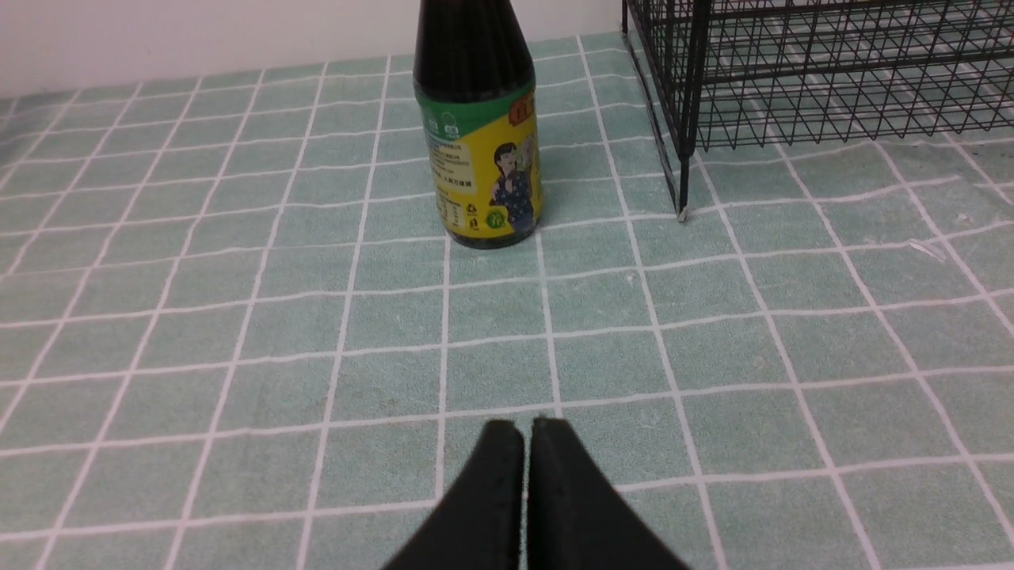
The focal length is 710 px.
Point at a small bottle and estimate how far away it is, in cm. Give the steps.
Location: (473, 74)
Opposite edges: (423, 126), (536, 119)
Apparent size = √((536 - 423)² + (126 - 119)²) = 113 px
True size ≈ 5.3 cm
Depth = focal length · true size / apparent size = 710 · 5.3 / 113 = 33.3 cm
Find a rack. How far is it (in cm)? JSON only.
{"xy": [836, 89], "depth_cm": 46.2}
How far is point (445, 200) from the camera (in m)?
0.364
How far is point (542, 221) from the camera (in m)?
0.387
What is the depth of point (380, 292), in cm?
35.4
